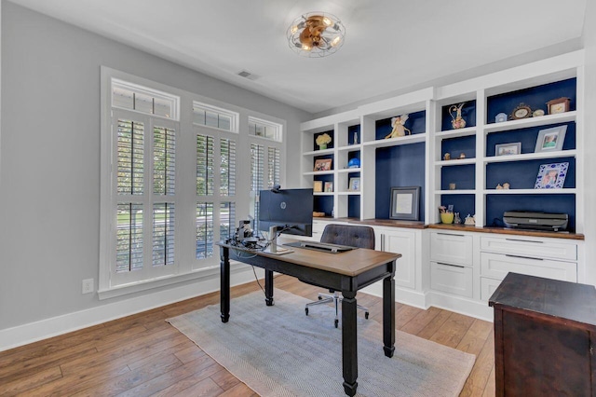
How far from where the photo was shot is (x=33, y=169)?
2324 millimetres

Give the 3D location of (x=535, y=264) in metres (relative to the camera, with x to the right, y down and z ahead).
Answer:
(2.18, 0.60, 2.57)

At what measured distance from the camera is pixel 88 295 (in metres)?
2.62

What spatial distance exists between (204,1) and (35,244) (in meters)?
2.41

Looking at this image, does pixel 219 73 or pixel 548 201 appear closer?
pixel 548 201

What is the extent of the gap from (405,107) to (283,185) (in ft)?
6.72

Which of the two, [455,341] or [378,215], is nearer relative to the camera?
[455,341]

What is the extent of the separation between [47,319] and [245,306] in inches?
66.9

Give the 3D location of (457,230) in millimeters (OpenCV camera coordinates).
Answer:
(1719, 346, 3020)

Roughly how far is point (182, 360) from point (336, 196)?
2.90m

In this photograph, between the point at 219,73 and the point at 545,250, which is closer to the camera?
the point at 545,250

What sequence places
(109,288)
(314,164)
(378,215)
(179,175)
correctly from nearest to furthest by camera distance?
(109,288) < (179,175) < (378,215) < (314,164)

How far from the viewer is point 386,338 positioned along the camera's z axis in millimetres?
2115

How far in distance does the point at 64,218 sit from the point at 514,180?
4449 millimetres

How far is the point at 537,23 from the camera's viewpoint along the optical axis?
94.9 inches

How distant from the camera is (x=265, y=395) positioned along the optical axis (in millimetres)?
1708

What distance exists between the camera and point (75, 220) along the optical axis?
99.7 inches

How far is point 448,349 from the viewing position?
2.22 metres

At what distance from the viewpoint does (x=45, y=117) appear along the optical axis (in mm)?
2385

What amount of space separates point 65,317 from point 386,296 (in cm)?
275

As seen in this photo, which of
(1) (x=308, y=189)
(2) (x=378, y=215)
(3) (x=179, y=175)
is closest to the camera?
(1) (x=308, y=189)

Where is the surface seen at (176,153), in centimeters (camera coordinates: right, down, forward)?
(-138, -51, 318)

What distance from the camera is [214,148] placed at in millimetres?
3553
